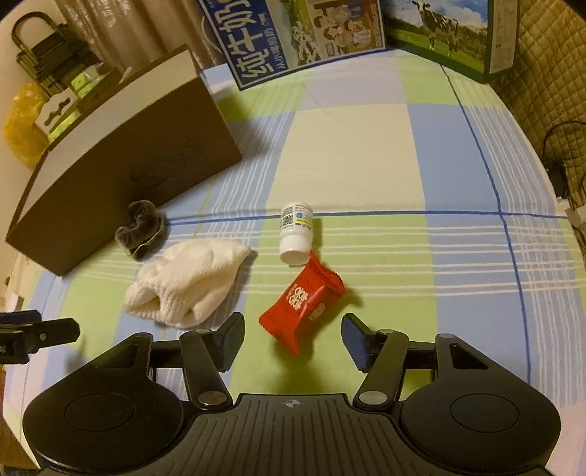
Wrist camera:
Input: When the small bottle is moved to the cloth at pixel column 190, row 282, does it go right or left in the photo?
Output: left
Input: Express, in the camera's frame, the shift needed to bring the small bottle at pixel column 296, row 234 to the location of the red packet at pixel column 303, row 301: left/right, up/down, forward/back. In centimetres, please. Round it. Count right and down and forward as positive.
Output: [0, 5, -3]
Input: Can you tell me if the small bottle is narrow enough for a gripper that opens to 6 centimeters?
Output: yes
